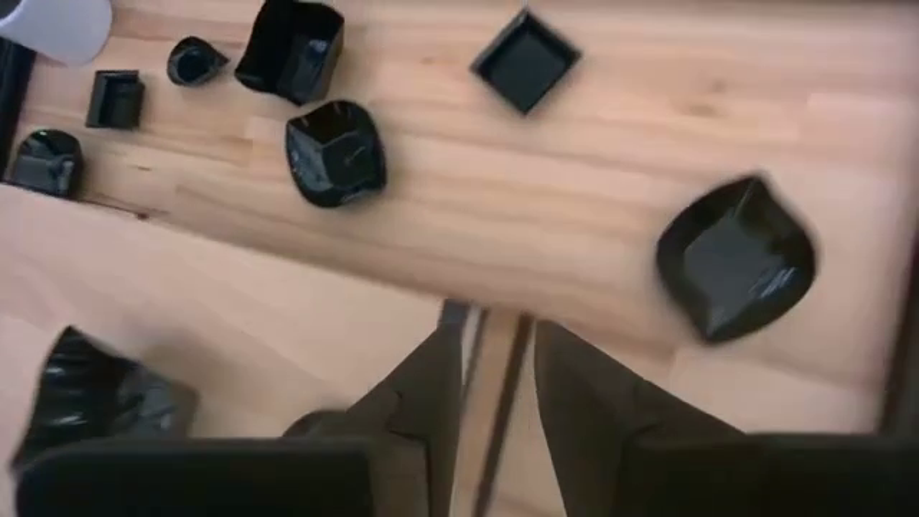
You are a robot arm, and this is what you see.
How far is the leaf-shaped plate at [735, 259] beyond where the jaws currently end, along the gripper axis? 7.1 inches.
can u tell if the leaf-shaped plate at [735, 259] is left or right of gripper Right.
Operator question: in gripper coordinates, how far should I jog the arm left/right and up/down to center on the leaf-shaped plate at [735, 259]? Right: 6.6 inches; down: 1.8 inches.
